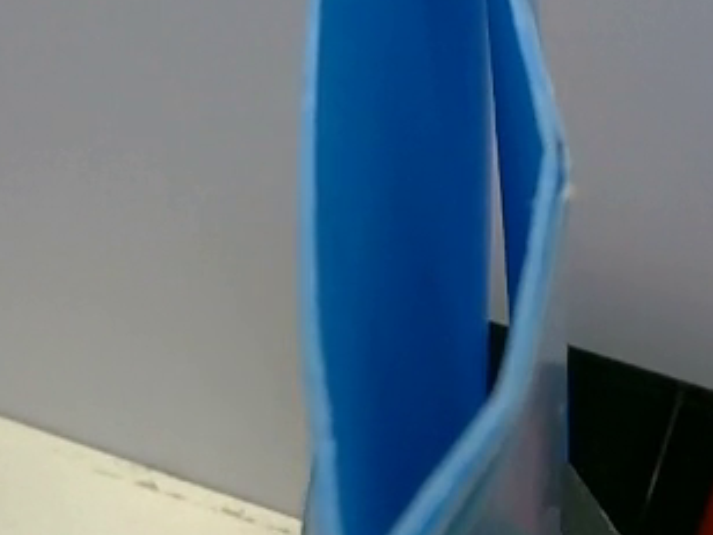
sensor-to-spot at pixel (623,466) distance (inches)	19.3
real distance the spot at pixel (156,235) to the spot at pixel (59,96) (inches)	4.0
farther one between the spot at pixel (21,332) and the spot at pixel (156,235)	spot at pixel (21,332)
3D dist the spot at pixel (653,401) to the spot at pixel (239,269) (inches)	11.2
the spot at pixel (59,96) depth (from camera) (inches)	23.6
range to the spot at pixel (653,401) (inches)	18.0
